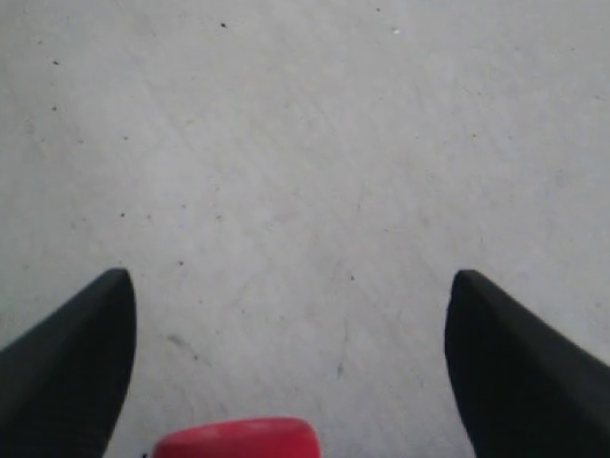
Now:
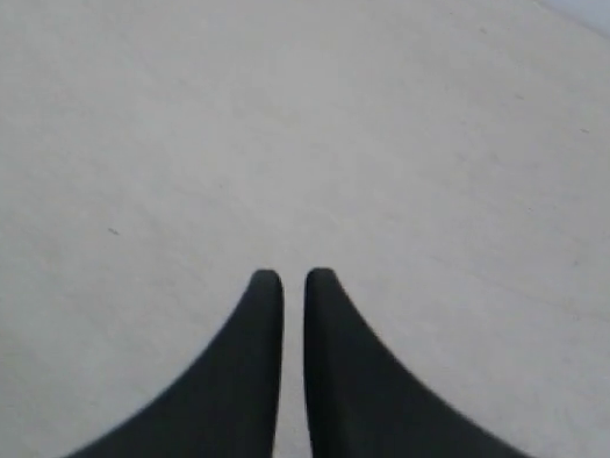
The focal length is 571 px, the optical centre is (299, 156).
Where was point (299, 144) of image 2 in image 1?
out of view
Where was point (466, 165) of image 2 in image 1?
out of view
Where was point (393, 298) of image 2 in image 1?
[595, 192]
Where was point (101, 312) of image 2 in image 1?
[207, 114]
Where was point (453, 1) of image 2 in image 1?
out of view
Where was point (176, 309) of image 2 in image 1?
[300, 134]
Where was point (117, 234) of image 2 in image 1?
[241, 25]
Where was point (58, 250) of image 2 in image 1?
[166, 27]
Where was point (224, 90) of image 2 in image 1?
out of view
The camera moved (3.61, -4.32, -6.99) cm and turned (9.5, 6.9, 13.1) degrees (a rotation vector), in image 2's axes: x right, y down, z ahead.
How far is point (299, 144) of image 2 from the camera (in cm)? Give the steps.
In image 1: out of view, so can't triangulate
Estimated depth ≈ 32.4 cm
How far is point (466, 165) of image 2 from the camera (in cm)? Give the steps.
In image 1: out of view, so can't triangulate
Estimated depth ≈ 32.5 cm
